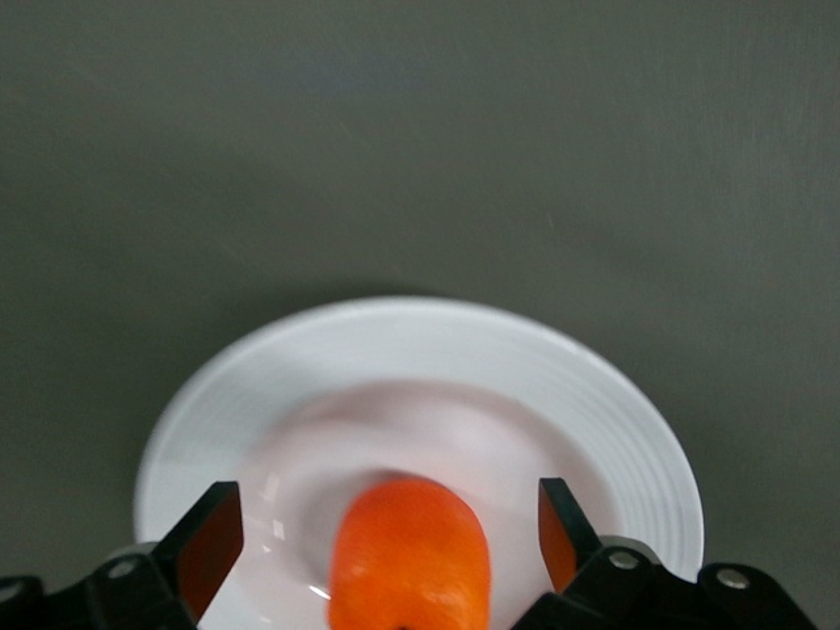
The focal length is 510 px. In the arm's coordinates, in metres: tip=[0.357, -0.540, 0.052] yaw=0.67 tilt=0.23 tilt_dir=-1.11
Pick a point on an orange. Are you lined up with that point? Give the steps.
Orange: pixel (408, 551)
Spot straight below the gripper: (402, 443)
Offset right in the picture: about 0.005 m
Offset up in the picture: about -0.013 m
Picture right, in the arm's axes = (cos(yaw), sin(yaw)) = (cos(0.67), sin(0.67)) = (0.784, 0.621)
Picture up, in the arm's axes = (-sin(yaw), cos(yaw)) = (-0.621, 0.784)
Move = offset right * picture right + offset up * picture up = 0.005 * (0.784, 0.621) + (-0.013) * (-0.621, 0.784) = (0.012, -0.007) m
New position = tip + move = (0.357, -0.540) + (0.012, -0.007) = (0.369, -0.547) m
Distance to move = sqrt(0.012^2 + (-0.007)^2) = 0.014 m
Lined up (within 0.02 m)? 0.014 < 0.02, so yes
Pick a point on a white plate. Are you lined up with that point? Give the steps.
White plate: pixel (433, 355)
Spot straight below the gripper: (402, 443)
Offset right in the picture: about 0.013 m
Offset up in the picture: about 0.044 m
Picture right, in the arm's axes = (cos(yaw), sin(yaw)) = (cos(0.67), sin(0.67)) = (0.784, 0.621)
Picture up, in the arm's axes = (-sin(yaw), cos(yaw)) = (-0.621, 0.784)
Move = offset right * picture right + offset up * picture up = 0.013 * (0.784, 0.621) + 0.044 * (-0.621, 0.784) = (-0.017, 0.043) m
New position = tip + move = (0.357, -0.540) + (-0.017, 0.043) = (0.340, -0.497) m
Distance to move = sqrt((-0.017)^2 + 0.043^2) = 0.046 m
Lined up (within 0.02 m)? 0.046 >= 0.02, so no
